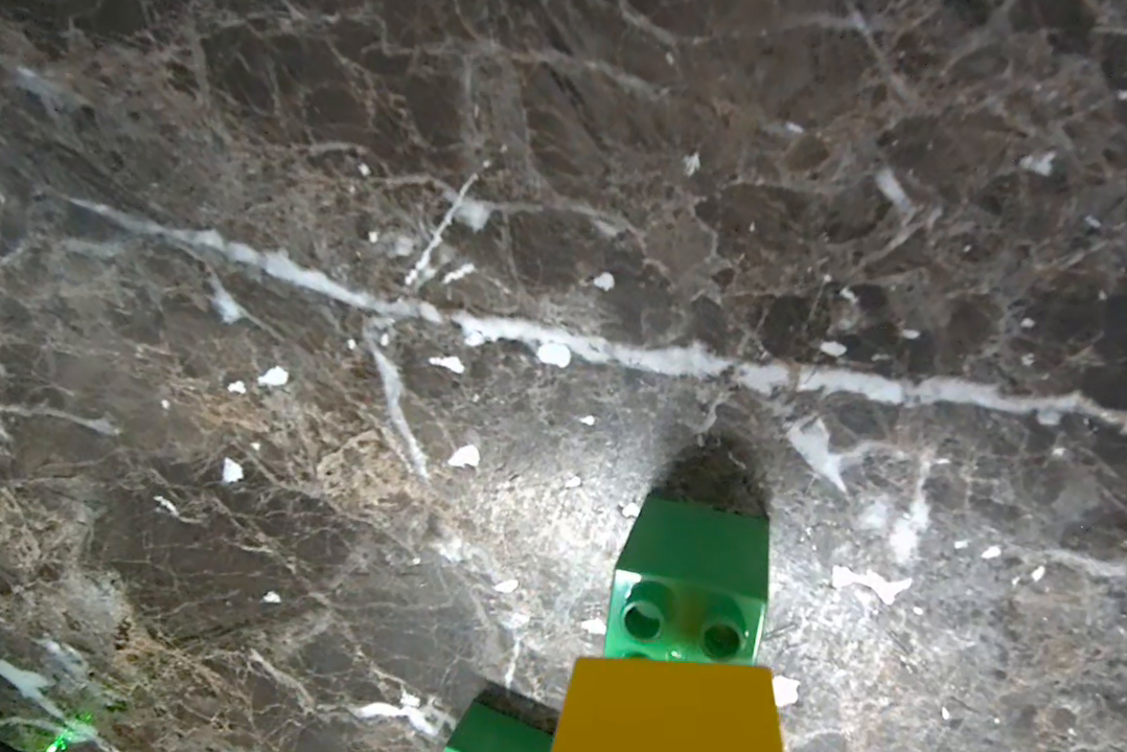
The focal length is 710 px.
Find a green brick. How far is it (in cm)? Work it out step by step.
Location: (688, 600)
Endpoints: (615, 574), (767, 591)
Size in pixels = sqrt((767 - 615)^2 + (591 - 574)^2) = 153 px
Real size: about 3.2 cm
Depth = focal length * real size / size in pixels = 710 * 3.2 / 153 = 14.8 cm
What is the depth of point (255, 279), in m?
0.179
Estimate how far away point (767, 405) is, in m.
0.167
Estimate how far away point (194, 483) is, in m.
0.199
